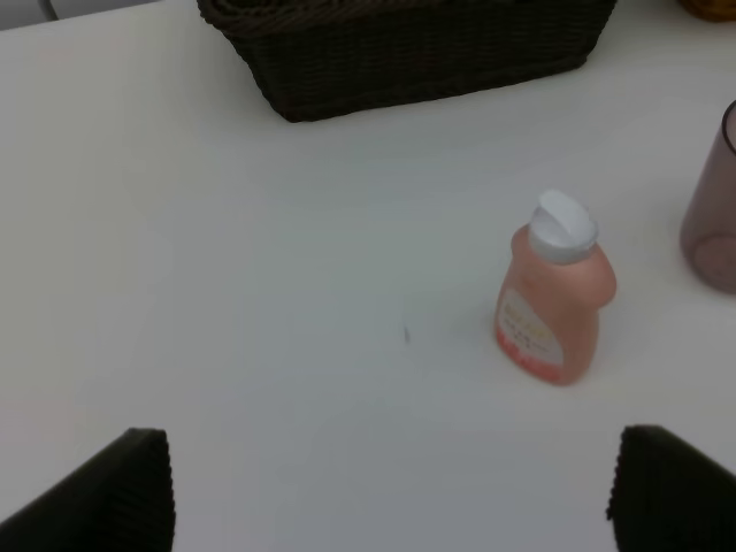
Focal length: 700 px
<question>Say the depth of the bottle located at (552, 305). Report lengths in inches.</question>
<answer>about 12.5 inches</answer>
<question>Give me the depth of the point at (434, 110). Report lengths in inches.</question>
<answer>about 19.6 inches</answer>
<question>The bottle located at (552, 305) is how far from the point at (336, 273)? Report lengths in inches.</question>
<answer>about 5.7 inches</answer>
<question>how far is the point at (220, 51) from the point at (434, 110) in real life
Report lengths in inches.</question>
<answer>about 7.0 inches</answer>
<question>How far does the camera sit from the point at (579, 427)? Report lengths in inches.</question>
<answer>about 14.1 inches</answer>
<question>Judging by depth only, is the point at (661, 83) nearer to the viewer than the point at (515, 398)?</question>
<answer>no</answer>
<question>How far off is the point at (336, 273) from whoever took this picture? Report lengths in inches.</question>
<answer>about 16.5 inches</answer>
